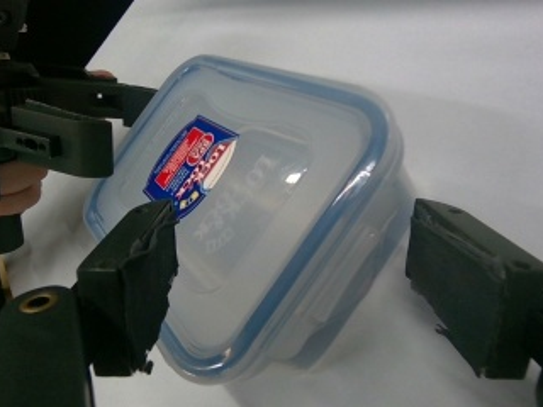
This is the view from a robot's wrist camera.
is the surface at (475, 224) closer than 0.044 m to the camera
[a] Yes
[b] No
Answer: b
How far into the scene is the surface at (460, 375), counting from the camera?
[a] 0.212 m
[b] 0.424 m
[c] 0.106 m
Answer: c
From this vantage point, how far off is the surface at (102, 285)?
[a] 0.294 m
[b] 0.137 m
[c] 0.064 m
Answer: c
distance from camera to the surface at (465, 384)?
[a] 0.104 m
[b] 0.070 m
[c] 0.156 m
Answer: a
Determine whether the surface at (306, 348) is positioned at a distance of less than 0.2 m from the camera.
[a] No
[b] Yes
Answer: b
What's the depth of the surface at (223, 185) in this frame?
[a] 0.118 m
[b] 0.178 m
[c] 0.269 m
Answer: a
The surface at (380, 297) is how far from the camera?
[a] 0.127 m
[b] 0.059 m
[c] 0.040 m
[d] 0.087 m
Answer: a
